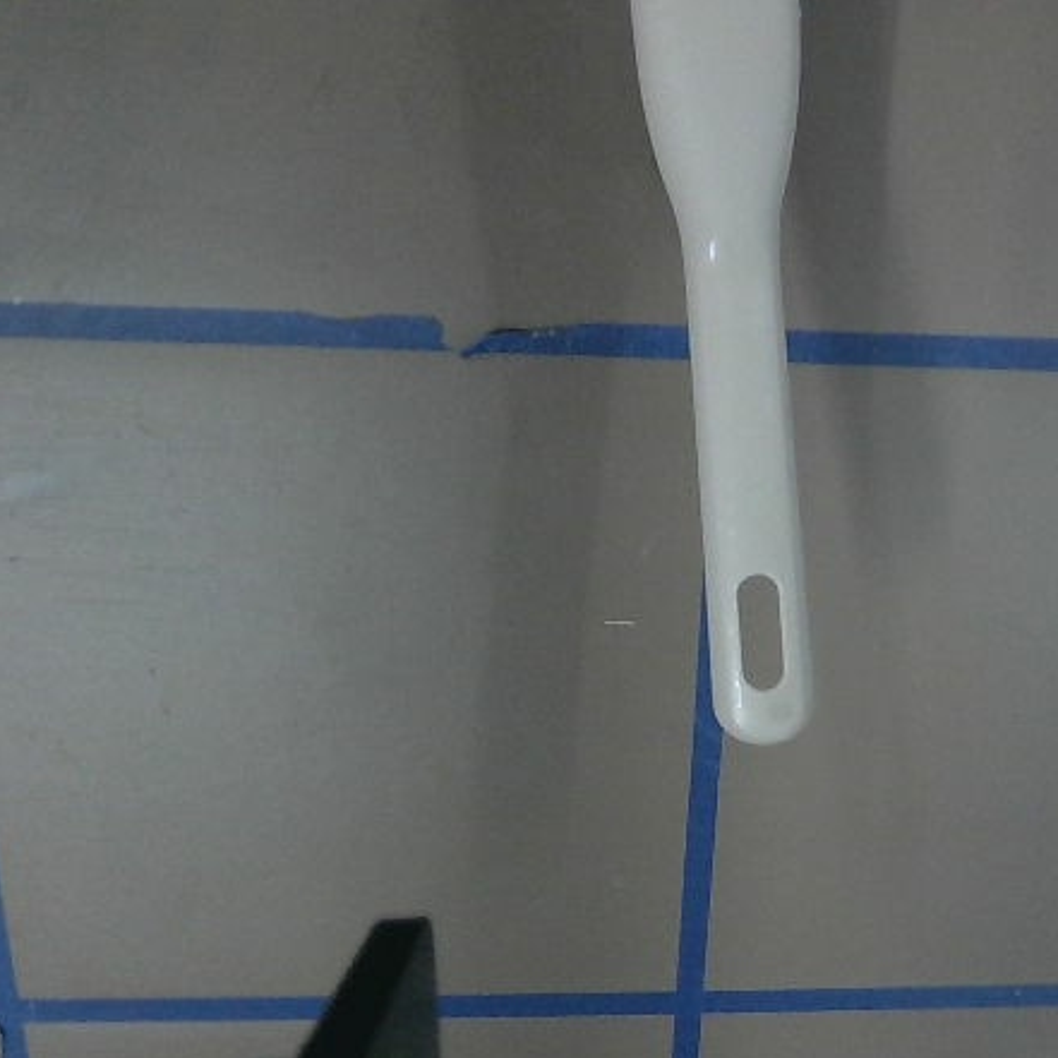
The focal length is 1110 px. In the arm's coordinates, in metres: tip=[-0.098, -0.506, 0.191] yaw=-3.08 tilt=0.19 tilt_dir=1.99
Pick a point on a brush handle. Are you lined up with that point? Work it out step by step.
Brush handle: at (716, 20)
Spot straight below the gripper: (707, 660)
Offset right in the picture ≈ 0.006 m
Offset up in the picture ≈ 0.144 m
Picture right, in the arm's axes = (cos(yaw), sin(yaw)) = (cos(-3.08), sin(-3.08)) = (-0.998, -0.062)
Picture up, in the arm's axes = (-sin(yaw), cos(yaw)) = (0.062, -0.998)
Move = offset right × picture right + offset up × picture up = 0.006 × (-0.998, -0.062) + 0.144 × (0.062, -0.998) = (0.003, -0.144) m
Goal = tip + move = (-0.098, -0.506) + (0.003, -0.144) = (-0.095, -0.650) m
Length of the move = √(0.003² + (-0.144)²) = 0.144 m
Lined up (within 0.02 m)? 0.144 ≥ 0.02, so no
